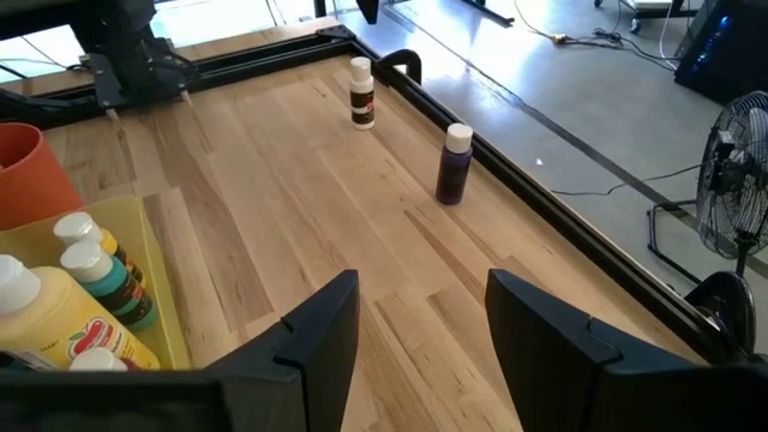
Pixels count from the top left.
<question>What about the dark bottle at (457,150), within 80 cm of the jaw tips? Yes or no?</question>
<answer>Yes.</answer>
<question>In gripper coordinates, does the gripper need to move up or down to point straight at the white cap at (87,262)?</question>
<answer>Move the gripper down.</answer>
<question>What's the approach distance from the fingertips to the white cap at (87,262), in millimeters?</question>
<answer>The white cap at (87,262): 163 mm.</answer>
